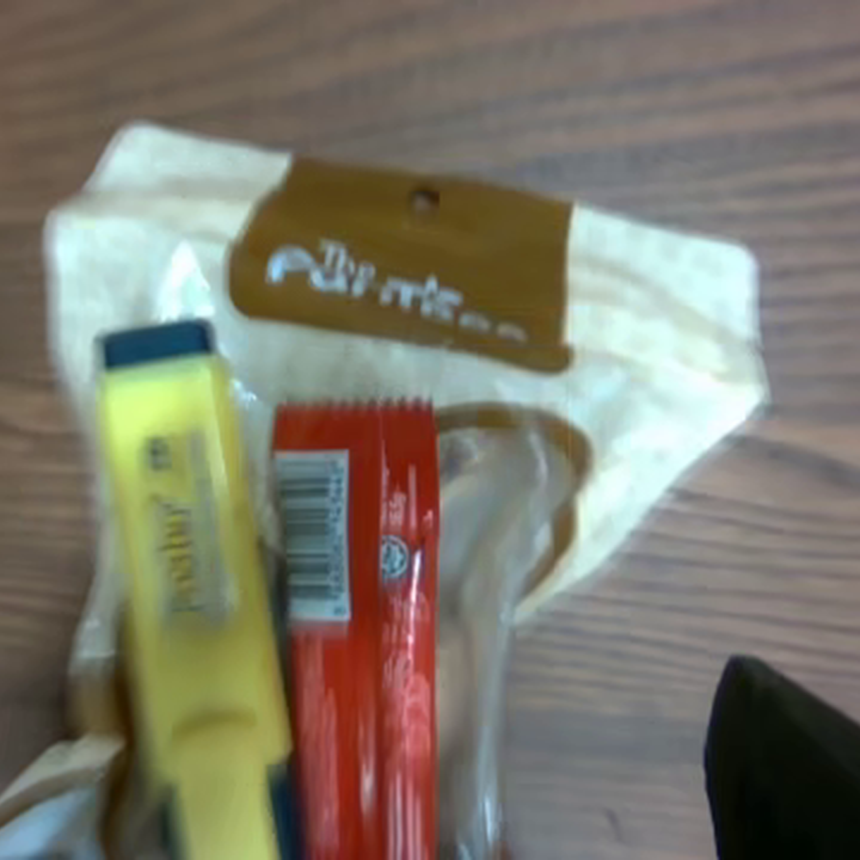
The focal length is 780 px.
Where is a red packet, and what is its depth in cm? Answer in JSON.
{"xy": [354, 452], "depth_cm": 15.0}
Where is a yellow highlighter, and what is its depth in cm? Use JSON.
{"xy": [206, 677], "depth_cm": 13.6}
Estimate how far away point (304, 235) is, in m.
0.176
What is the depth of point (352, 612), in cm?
14.7
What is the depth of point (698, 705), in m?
0.179
